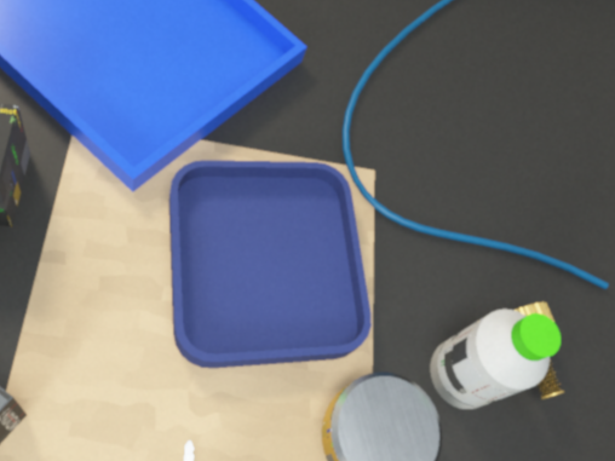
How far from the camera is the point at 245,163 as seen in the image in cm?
55.8

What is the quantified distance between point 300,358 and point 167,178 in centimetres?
18.6

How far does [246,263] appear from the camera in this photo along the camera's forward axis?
0.541m

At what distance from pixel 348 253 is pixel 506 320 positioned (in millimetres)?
149

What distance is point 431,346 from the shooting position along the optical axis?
55.4cm

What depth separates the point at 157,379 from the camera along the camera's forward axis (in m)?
0.492

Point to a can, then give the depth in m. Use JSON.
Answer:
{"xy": [381, 434], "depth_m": 0.478}

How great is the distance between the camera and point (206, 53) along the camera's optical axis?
0.616 m

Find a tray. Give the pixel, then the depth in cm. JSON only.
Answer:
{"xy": [115, 30], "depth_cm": 60.3}

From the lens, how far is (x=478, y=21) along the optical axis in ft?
2.384

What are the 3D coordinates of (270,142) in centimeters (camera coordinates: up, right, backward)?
(8.0, -3.3, -59.8)

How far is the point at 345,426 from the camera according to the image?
47.5 centimetres

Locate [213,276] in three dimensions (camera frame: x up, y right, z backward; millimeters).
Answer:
(-36, -74, -530)

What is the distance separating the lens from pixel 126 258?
52.3 cm
